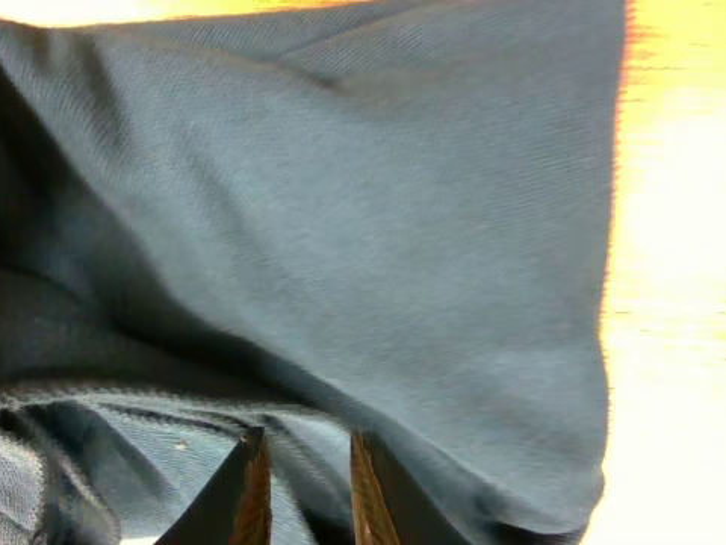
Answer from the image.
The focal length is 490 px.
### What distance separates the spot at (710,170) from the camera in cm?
About 14.7 cm

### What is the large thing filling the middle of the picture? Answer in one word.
Fabric

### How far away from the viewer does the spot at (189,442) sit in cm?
About 14.4 cm

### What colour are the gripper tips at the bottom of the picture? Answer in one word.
Black

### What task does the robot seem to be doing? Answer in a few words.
Handling or folding cloth

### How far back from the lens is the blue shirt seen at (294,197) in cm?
About 13.0 cm

